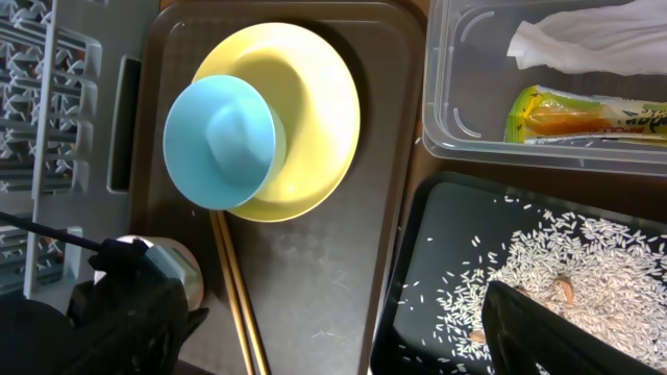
Between the white napkin near (594,42) and the light blue bowl near (222,141), which is nearer the lens?
the white napkin

Tell me the width of the light blue bowl near (222,141) in the real world. Round it.
about 11cm

Tell me the distance between the camera and the black tray near (438,240). Round it.
about 29cm

Check which of the green-and-yellow wrapper near (584,115) and the yellow plate near (312,115) is farther from the camera.
the yellow plate

